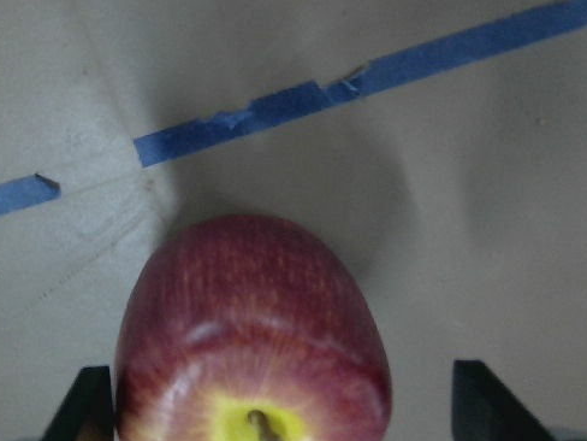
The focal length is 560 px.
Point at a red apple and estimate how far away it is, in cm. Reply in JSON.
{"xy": [252, 360], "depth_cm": 12.7}
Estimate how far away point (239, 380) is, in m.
0.128
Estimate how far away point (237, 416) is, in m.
0.132
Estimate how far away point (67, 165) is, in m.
0.178
